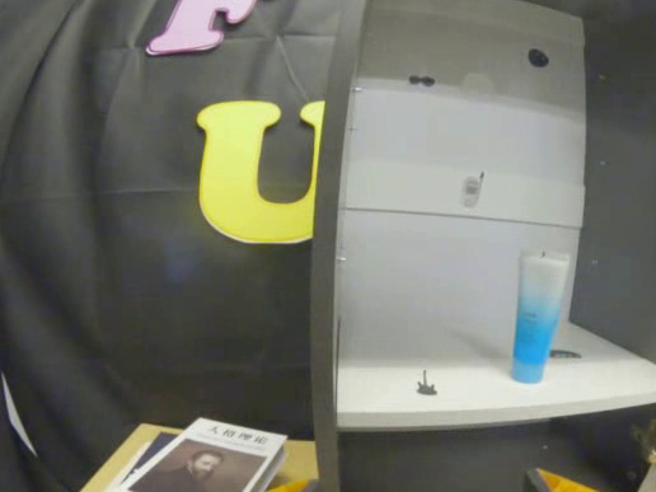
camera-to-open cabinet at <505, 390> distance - 29.4 cm.
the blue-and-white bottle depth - 31.1 cm.
